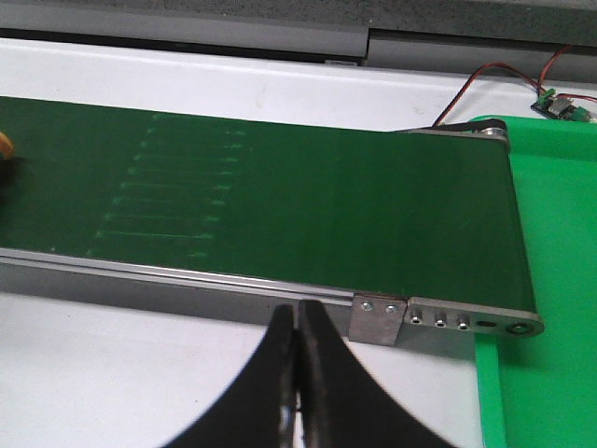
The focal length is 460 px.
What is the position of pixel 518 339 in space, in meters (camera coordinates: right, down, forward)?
(0.159, 0.090, 0.332)

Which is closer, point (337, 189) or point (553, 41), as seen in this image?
point (337, 189)

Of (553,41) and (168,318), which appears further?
(553,41)

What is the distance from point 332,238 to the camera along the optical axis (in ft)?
1.02

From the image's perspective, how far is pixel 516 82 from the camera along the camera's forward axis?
517 mm

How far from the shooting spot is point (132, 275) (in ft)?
1.01

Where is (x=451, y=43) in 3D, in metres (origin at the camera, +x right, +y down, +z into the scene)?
(0.172, -0.186, 0.508)

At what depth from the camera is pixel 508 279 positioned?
0.944 ft

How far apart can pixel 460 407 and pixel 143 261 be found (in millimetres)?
231

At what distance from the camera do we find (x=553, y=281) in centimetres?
36.0

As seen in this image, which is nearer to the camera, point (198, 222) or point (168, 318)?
point (198, 222)

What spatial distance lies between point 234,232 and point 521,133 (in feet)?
0.96

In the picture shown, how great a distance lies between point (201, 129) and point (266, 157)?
0.06 m

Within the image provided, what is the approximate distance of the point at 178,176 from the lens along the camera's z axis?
34.6 centimetres

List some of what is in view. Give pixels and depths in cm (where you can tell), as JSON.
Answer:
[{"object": "green tray", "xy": [550, 281], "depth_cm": 36.0}, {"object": "button", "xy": [5, 144]}, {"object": "end bracket", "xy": [378, 320], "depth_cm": 30.2}]

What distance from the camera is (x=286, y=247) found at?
307 millimetres

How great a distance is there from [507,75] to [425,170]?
0.26 meters

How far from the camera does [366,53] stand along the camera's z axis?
0.54 m
